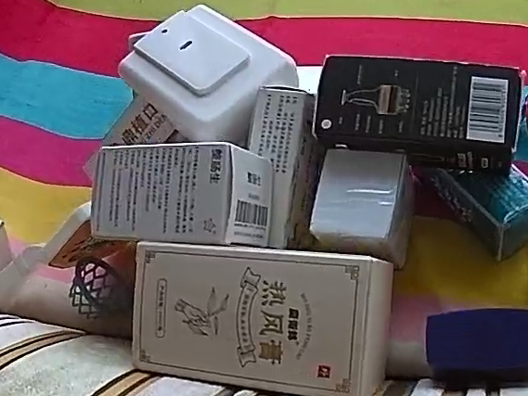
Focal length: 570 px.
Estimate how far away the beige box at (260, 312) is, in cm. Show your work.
Actual size ≈ 5.1 cm
Edges: (255, 388), (266, 248)
Apparent size = √((266 − 255)² + (388 − 248)²) = 140 px
Distance = focal length × actual size / apparent size = 570 × 5.1 / 140 = 20.8 cm
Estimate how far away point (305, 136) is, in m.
0.244
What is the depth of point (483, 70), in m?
0.215
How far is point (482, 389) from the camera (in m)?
0.210
